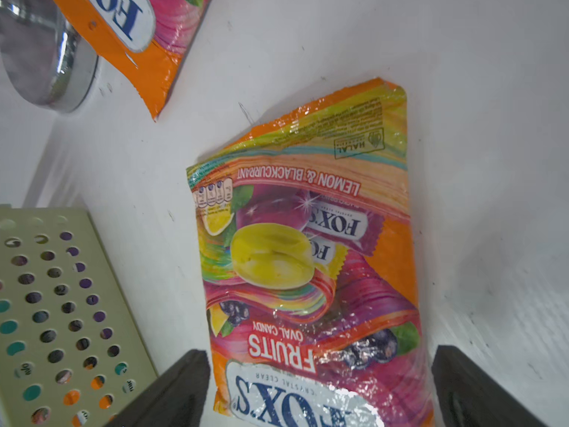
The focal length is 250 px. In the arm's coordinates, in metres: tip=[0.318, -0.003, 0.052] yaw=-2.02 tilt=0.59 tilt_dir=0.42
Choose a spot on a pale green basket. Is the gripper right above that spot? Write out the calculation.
Pale green basket: at (32, 252)
Going straight down, the gripper lands at: (330, 338)
Error right in the image ≈ -0.230 m
Error up in the image ≈ 0.012 m
Image right, in the arm's axes = (cos(yaw), sin(yaw)) = (cos(-2.02), sin(-2.02)) = (-0.434, -0.901)
Image up, in the arm's axes = (-sin(yaw), cos(yaw)) = (0.901, -0.434)
Move = error right × image right + error up × image up = -0.230 × (-0.434, -0.901) + 0.012 × (0.901, -0.434) = (0.111, 0.202) m
Goal = tip + move = (0.318, -0.003) + (0.111, 0.202) = (0.429, 0.199) m
Distance to move = √(0.111² + 0.202²) = 0.230 m
Lined up (within 0.02 m)? 0.230 ≥ 0.02, so no
